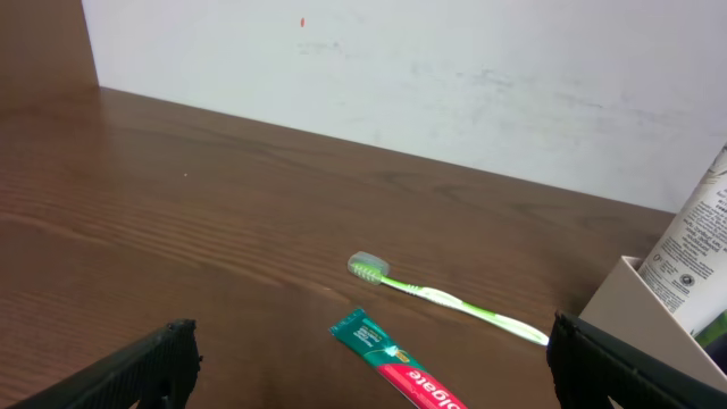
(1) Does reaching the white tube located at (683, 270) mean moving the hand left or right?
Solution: right
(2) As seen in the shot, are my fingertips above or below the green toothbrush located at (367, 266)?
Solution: below
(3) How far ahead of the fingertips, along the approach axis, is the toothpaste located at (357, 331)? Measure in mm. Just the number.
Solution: 146
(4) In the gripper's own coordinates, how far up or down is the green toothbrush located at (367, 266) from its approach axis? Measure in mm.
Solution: down by 136
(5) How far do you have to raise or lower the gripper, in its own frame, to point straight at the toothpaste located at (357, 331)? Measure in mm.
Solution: down by 145
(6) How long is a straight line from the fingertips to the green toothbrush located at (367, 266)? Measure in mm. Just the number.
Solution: 260
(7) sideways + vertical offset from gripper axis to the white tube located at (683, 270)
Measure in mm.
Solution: right by 212; down by 74
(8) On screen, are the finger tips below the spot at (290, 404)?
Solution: no
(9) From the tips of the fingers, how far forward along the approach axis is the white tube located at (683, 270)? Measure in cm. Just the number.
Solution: 12.9
